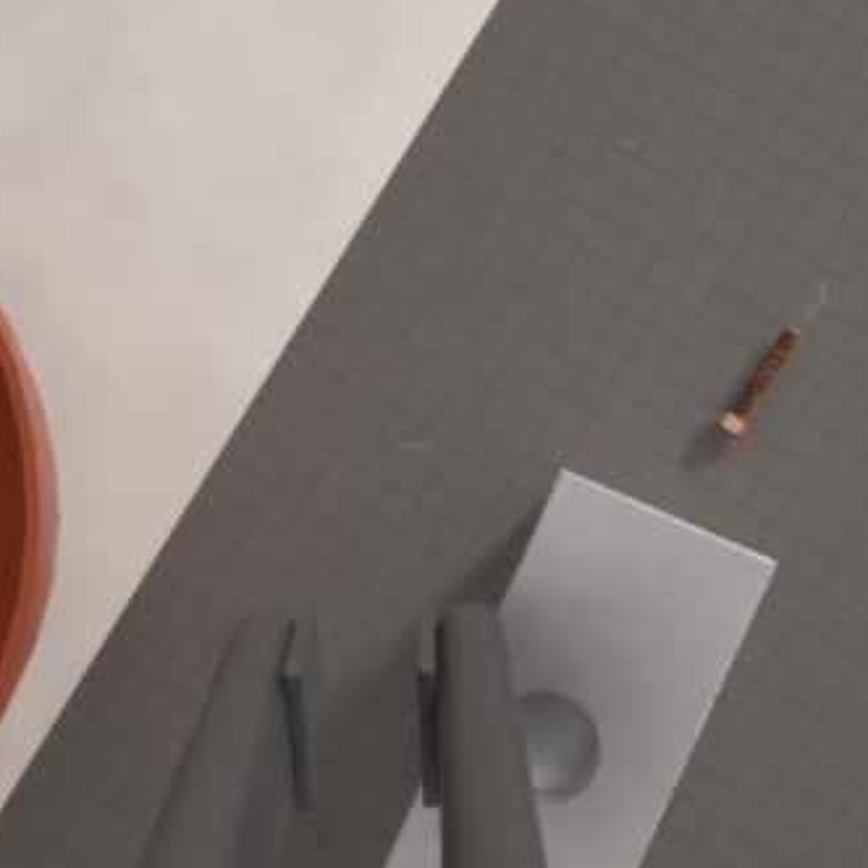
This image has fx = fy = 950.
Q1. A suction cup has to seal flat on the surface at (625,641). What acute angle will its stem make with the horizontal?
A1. 90 deg

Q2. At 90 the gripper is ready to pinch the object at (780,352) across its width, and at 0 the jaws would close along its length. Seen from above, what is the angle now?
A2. 55 deg

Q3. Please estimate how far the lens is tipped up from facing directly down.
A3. 9 deg

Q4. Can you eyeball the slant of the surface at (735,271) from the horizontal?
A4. 0 deg

